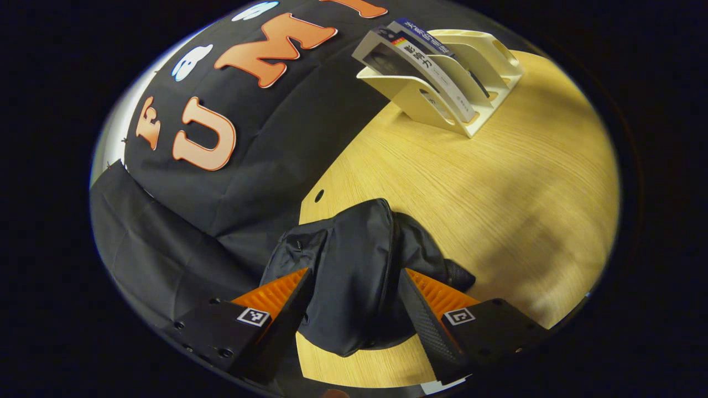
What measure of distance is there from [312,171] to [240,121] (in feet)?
1.236

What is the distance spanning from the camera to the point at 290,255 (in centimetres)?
36.7

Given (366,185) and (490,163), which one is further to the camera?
(366,185)

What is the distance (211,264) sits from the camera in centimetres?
57.2

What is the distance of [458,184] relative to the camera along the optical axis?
0.703 ft

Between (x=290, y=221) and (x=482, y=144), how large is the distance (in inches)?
34.09

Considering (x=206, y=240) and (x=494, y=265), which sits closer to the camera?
(x=494, y=265)

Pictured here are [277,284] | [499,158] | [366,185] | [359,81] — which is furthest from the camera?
[359,81]

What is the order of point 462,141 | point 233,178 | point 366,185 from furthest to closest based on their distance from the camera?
1. point 233,178
2. point 366,185
3. point 462,141

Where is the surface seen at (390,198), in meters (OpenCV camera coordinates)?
(0.068, -0.010, 0.315)

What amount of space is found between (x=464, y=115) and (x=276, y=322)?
358mm

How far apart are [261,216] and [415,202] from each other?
75.8cm

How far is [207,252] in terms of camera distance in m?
0.608

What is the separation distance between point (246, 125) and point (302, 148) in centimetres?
24.3

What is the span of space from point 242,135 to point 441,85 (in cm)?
62.5

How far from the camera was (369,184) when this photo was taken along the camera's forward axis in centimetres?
39.3

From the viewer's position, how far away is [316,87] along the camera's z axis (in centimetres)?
46.3

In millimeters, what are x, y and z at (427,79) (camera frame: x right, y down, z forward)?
(116, -220, 194)

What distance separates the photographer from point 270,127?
1.719 feet

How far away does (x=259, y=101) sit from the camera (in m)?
0.440

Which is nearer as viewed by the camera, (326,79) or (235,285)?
(326,79)

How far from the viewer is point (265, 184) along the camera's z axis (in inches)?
26.94

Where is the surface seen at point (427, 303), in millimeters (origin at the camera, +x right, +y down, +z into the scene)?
(45, 69, 84)
